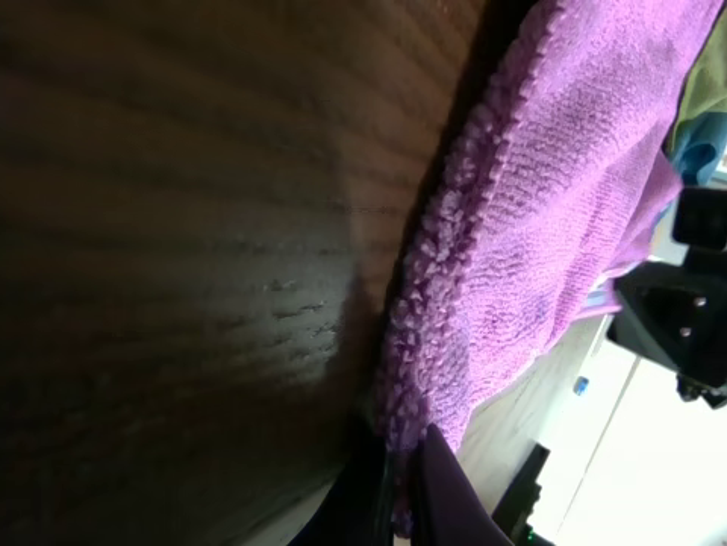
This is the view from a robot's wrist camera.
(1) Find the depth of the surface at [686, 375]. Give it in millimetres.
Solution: 297 millimetres
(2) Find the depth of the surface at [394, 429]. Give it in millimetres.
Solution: 85 millimetres
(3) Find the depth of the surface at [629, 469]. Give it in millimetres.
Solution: 3151 millimetres
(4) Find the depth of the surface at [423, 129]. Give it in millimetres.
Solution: 71 millimetres
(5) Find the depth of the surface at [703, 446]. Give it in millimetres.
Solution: 2943 millimetres
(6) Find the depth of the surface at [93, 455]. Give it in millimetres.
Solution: 43 millimetres
